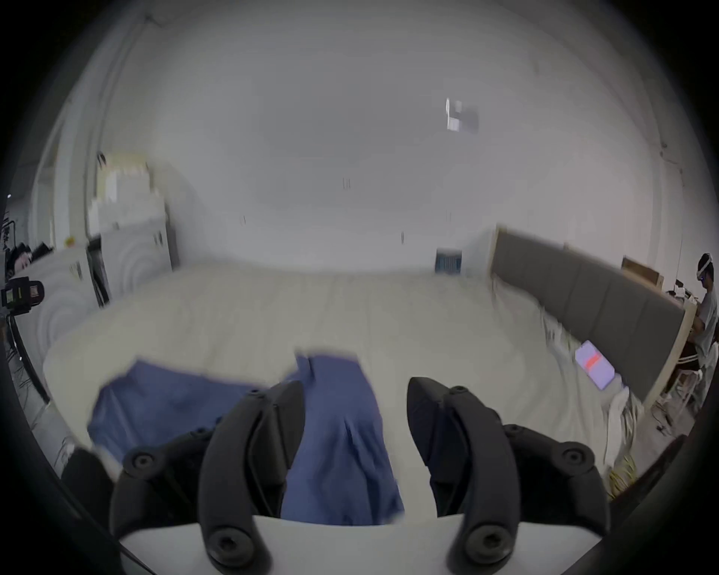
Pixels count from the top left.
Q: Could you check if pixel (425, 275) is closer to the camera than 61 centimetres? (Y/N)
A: N
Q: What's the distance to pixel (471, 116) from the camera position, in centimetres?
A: approx. 90.5 centimetres
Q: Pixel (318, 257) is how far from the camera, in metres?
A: approx. 1.245 metres
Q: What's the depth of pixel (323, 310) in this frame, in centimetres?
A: approx. 69.1 centimetres
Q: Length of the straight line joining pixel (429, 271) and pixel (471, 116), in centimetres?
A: approx. 105.0 centimetres
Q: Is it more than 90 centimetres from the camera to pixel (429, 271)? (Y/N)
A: Y
